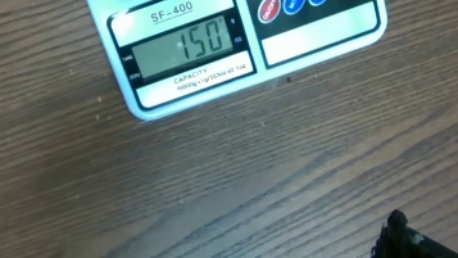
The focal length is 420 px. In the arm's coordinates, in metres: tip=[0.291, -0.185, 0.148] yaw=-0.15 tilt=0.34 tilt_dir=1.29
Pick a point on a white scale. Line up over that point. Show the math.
White scale: at (232, 3)
Going straight down, the gripper lands at: (172, 121)
Gap right in the picture: about 0.031 m
Gap up in the picture: about 0.068 m
Picture right, in the arm's axes = (cos(yaw), sin(yaw)) = (cos(-0.15), sin(-0.15)) = (0.989, -0.149)
Picture up, in the arm's axes = (-sin(yaw), cos(yaw)) = (0.149, 0.989)
Move = gap right * picture right + gap up * picture up = 0.031 * (0.989, -0.149) + 0.068 * (0.149, 0.989) = (0.041, 0.063) m
Goal = tip + move = (0.291, -0.185) + (0.041, 0.063) = (0.332, -0.122) m
Distance to move = sqrt(0.041^2 + 0.063^2) = 0.075 m
Lined up before moving (within 0.02 m)? 0.075 >= 0.02, so no
